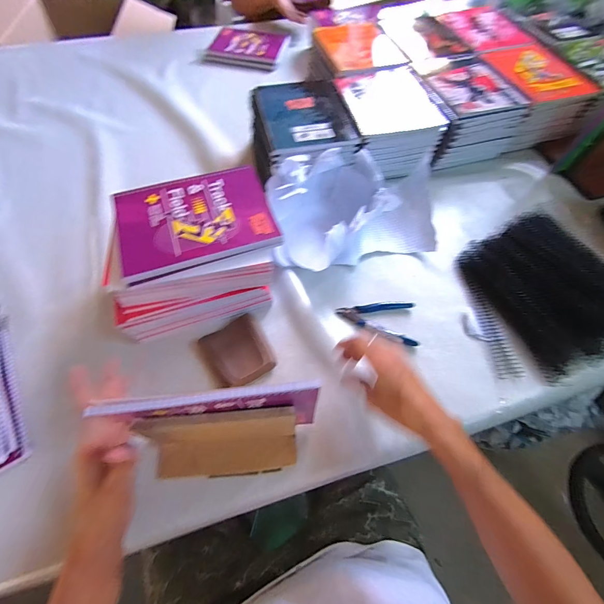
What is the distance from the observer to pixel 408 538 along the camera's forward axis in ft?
1.580

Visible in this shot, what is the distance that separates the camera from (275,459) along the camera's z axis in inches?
14.86

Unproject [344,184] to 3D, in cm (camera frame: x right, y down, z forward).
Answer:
(8.2, -22.6, 59.1)

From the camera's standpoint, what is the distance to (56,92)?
0.813 meters

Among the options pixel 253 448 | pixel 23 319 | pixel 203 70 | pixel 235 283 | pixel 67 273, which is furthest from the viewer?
pixel 203 70

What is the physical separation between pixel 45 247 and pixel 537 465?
5.227 feet

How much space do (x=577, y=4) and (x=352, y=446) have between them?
137.0 centimetres

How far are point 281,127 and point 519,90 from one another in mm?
489

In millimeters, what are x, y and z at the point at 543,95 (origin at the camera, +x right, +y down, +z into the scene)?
(481, -411, 614)

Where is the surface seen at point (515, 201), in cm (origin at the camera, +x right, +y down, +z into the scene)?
(43.3, -20.5, 62.7)

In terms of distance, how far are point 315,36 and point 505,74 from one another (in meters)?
0.448

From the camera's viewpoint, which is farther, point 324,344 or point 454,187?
point 454,187

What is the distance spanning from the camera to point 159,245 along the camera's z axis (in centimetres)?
39.0

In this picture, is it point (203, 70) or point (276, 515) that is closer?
point (276, 515)

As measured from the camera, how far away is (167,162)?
72.5cm

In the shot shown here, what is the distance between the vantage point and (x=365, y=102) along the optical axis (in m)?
0.599

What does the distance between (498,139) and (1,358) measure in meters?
0.958

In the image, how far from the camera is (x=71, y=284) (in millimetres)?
526

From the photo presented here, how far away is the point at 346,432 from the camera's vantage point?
400 mm

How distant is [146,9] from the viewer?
1.218 meters

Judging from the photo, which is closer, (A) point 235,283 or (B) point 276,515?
(A) point 235,283

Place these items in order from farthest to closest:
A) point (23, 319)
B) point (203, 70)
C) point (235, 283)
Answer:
point (203, 70), point (23, 319), point (235, 283)

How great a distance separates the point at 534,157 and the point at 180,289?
2.580 ft
